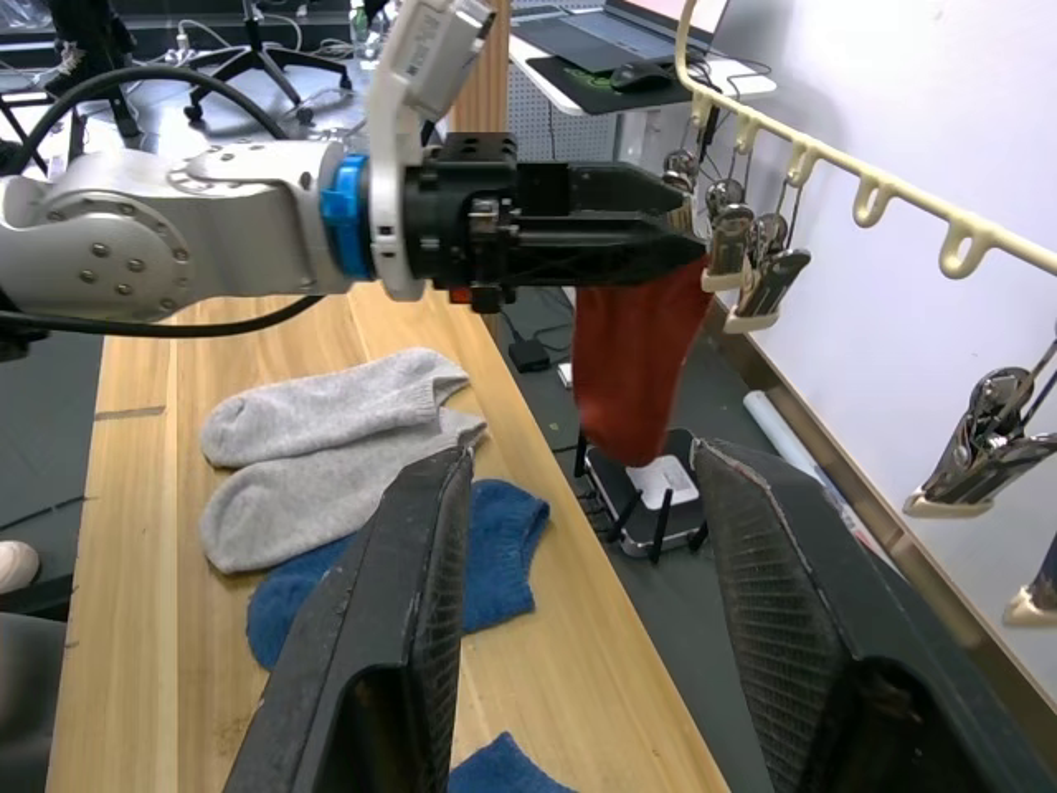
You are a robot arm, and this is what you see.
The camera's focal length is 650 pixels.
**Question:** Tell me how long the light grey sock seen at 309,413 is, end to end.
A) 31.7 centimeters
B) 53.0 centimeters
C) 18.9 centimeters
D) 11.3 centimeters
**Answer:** C

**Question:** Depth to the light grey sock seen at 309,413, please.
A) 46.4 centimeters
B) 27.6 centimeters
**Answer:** A

